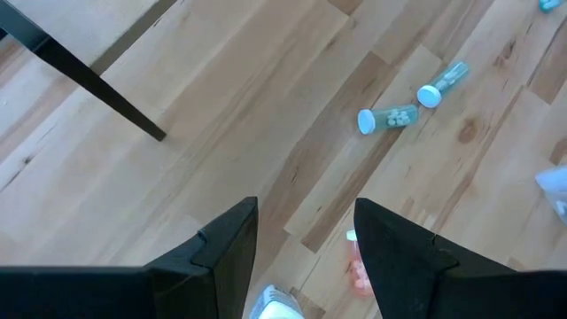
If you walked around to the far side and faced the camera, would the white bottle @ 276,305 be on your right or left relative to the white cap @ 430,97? right
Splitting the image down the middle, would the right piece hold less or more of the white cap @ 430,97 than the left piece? more
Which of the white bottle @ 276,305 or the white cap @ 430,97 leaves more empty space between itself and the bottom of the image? the white cap
